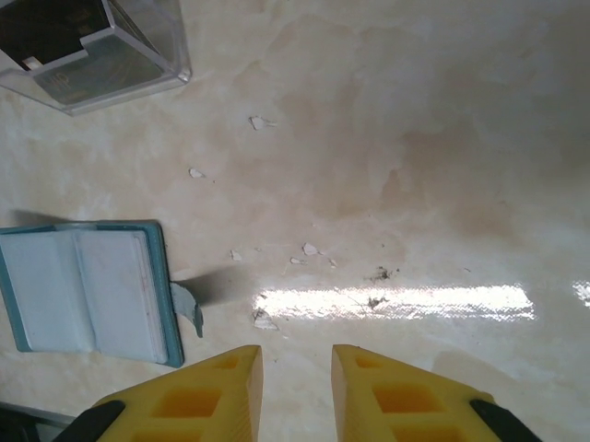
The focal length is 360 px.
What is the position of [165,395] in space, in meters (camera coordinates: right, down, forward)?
(-0.024, 0.032, 0.067)

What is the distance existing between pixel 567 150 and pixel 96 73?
9.20 inches

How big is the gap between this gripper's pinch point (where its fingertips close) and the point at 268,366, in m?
0.144

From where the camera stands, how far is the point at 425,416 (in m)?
0.059

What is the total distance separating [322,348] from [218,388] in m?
0.148

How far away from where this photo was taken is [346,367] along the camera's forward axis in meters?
0.076

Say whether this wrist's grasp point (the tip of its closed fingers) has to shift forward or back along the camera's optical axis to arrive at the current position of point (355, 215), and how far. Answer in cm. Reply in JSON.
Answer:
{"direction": "forward", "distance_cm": 8.9}

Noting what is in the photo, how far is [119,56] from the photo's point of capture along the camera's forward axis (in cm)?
18.6

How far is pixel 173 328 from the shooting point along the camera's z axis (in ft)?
0.803

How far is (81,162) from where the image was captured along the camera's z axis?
251 millimetres

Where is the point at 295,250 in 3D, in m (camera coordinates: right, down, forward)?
(0.000, 0.014, 0.200)

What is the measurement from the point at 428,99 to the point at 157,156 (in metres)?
0.158

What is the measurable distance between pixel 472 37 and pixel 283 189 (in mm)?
108

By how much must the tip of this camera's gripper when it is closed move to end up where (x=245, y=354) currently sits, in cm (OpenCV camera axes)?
(-1.2, -0.6, -1.1)

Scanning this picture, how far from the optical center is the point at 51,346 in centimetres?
28.2

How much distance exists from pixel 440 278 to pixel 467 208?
3.6cm

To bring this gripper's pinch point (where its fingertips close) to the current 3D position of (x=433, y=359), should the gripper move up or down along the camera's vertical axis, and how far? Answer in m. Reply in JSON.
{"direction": "down", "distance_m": 0.033}

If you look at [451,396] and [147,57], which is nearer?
[451,396]

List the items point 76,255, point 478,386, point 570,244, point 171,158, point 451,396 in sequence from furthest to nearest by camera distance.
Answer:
point 76,255 → point 171,158 → point 478,386 → point 570,244 → point 451,396

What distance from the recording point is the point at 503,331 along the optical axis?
0.547 ft

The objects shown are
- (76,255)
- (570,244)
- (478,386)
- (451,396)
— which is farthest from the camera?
(76,255)

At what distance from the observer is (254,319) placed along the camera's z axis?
0.222 m

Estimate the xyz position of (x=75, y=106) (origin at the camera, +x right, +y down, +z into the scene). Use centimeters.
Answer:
(-14.8, -8.0, 24.1)

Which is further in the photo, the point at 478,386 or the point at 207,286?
the point at 207,286

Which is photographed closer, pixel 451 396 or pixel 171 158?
pixel 451 396

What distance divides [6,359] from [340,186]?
383 mm

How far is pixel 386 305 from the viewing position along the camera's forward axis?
0.186m
